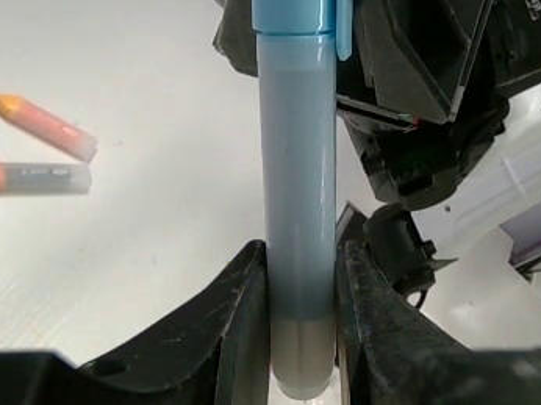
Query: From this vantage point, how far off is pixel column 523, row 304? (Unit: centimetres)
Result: 88.1
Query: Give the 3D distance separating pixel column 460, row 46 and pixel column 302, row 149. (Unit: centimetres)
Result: 9.4
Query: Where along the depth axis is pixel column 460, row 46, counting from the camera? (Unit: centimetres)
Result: 18.1
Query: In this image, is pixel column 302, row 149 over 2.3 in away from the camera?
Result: yes
